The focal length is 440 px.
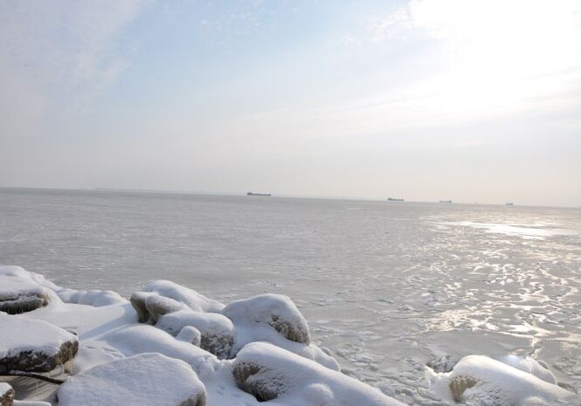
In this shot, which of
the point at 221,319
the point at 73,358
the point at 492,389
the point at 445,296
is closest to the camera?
the point at 73,358

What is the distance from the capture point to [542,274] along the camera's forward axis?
13.6 m

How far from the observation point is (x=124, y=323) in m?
6.43

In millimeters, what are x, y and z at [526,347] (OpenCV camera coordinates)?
(3797, 2320, 7098)

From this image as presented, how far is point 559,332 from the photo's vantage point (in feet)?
25.7

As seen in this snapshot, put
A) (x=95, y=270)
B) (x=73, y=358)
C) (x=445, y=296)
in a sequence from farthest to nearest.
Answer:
(x=95, y=270)
(x=445, y=296)
(x=73, y=358)

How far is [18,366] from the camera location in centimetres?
367

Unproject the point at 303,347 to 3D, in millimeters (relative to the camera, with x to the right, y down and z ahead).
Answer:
(181, 1989, 6086)

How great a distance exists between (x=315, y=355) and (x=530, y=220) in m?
64.8

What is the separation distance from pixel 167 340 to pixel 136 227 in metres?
22.4

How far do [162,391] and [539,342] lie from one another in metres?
6.47

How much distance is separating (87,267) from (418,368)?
10152 mm

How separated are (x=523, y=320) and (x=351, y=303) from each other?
3.34 m

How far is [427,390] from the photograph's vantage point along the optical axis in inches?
215

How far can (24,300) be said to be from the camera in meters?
6.18

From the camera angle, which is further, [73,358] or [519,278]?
[519,278]

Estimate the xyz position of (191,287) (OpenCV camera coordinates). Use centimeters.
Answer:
(-239, 205, 1066)

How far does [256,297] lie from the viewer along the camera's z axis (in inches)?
270

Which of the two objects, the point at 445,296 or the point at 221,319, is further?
the point at 445,296

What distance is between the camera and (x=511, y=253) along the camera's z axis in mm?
18922

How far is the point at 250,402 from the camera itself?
13.4 ft

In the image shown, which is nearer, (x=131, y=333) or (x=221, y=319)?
(x=131, y=333)

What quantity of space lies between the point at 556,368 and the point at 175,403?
5552 millimetres
